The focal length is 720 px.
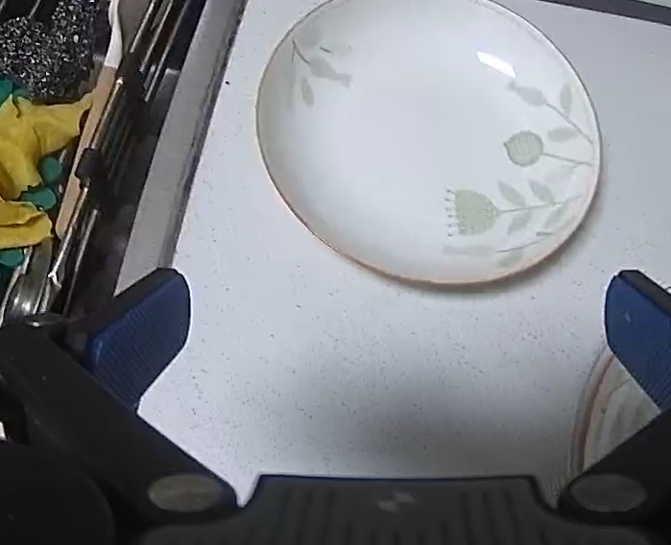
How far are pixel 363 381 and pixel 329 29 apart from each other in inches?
7.58

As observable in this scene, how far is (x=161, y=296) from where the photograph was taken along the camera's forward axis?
0.427 ft

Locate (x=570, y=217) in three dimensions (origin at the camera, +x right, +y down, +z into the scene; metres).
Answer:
(0.120, -0.026, 0.353)

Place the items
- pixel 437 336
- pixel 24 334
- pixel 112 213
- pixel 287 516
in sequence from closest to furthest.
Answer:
1. pixel 287 516
2. pixel 24 334
3. pixel 437 336
4. pixel 112 213

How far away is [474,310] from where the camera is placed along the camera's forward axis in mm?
366

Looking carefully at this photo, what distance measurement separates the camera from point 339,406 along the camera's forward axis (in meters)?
0.343

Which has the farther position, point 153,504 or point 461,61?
point 461,61

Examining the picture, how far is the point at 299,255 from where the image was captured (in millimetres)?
367

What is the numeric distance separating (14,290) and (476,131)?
0.292 m

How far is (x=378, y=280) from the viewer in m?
0.367

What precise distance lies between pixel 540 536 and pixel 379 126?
0.353 metres

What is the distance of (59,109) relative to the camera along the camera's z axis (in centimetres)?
44.3

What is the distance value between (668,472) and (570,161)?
1.093 ft

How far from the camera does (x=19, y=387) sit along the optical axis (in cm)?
8.5

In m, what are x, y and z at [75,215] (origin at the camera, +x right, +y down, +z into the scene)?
(-0.149, -0.028, 0.394)

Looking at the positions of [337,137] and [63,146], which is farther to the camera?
[63,146]

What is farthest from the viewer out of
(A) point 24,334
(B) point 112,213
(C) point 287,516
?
(B) point 112,213

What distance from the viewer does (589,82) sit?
423mm

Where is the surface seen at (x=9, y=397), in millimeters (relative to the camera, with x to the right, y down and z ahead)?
(-42, 18, 87)

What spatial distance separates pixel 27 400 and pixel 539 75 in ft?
1.207

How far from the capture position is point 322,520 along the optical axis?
0.062m

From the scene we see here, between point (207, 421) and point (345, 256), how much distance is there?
0.349 ft

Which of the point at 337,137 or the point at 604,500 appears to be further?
the point at 337,137
